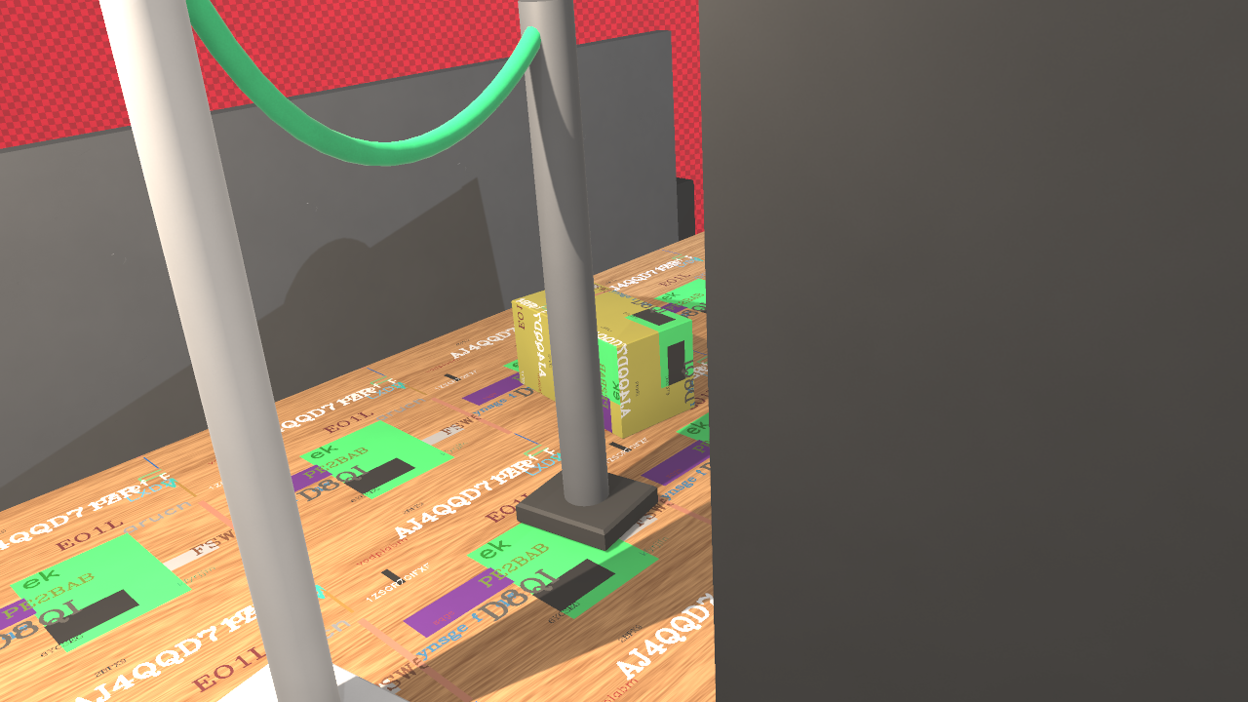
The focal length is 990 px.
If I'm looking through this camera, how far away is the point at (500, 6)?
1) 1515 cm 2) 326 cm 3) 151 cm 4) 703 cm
2)
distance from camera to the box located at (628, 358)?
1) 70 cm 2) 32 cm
1)
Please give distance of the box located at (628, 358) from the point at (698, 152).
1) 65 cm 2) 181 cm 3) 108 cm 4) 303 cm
4)
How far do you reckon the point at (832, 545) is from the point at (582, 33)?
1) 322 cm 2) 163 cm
1)
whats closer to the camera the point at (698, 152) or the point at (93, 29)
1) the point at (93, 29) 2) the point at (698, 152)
1)
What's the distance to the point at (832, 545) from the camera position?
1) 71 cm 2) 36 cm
2)
